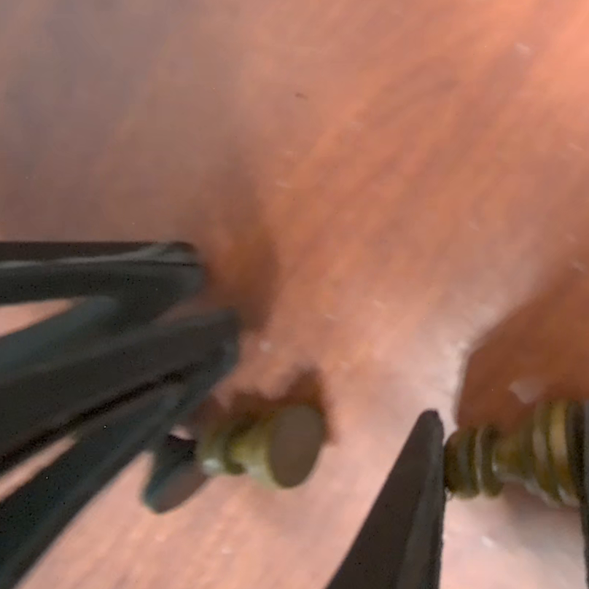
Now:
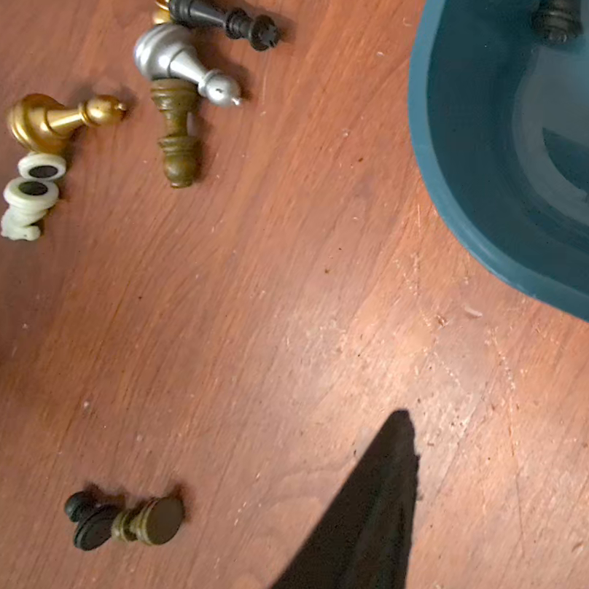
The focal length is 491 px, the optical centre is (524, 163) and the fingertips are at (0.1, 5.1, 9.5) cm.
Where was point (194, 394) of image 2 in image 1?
[385, 303]
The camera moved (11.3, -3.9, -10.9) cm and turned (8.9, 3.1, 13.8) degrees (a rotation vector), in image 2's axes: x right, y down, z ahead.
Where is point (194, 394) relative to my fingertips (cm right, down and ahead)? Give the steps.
Same point in image 1: (385, 303)
Lens distortion: small
Without the rotation = (385, 303) rotated by (-8.9, -3.1, -13.8) degrees = (396, 428)
Shift in x = 396 − 194 = 202 px
Pixels from centre = 396 − 524 = -128 px
Depth = (focal length × move right − pixels from centre × move ahead) / shift = (491 × 11.3 − (-128) × (-10.9)) / 202 = (5548.3 − 1395.2) / 202 = 4153.1 / 202 = 20.6 cm
Right of the camera ≈ -13.9 cm
Down from the camera ≈ 9.0 cm
From the fingertips = (right, down, depth) − fingertips = (-13.9, 9.0, 20.6) − (0.1, 5.1, 9.5) = (-14.0, 3.9, 11.1) cm
Between the fingers? no
